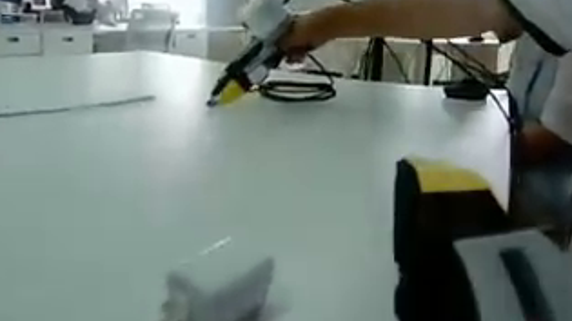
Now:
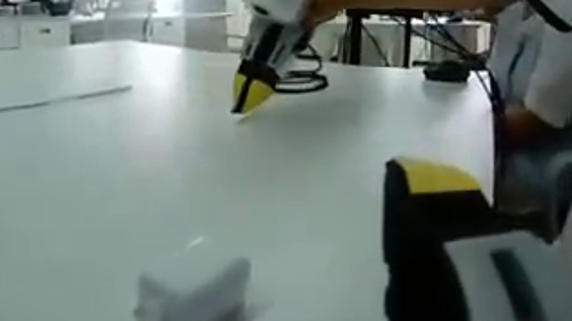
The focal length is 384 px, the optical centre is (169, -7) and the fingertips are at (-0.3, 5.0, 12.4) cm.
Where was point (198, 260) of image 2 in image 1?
[223, 259]
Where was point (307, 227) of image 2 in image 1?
[326, 232]
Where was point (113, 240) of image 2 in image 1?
[137, 241]
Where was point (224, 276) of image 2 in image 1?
[248, 275]
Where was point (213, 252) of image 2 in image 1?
[238, 252]
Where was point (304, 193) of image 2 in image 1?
[323, 199]
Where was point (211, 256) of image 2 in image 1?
[236, 255]
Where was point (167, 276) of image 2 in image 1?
[194, 274]
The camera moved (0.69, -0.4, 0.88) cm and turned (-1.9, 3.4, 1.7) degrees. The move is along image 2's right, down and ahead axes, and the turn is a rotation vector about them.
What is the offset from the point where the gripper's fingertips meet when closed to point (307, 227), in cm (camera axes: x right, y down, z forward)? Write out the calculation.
Match in image 1: (326, 232)
Lens distortion: too large to triangulate
Estimated depth ≈ 22.2 cm
Right of the camera ≈ 9.8 cm
Down from the camera ≈ 16.7 cm
From the fingertips = (right, down, depth) - fingertips = (9.8, 16.7, 22.2) - (-0.3, 5.0, 12.4) = (10.1, 11.7, 9.8) cm
Between the fingers? no
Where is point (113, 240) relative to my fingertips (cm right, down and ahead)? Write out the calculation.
Match in image 1: (137, 241)
Lens distortion: too large to triangulate
Estimated depth ≈ 21.9 cm
Right of the camera ≈ -3.8 cm
Down from the camera ≈ 16.8 cm
From the fingertips = (right, down, depth) - fingertips = (-3.8, 16.8, 21.9) - (-0.3, 5.0, 12.4) = (-3.5, 11.8, 9.5) cm
Between the fingers? no
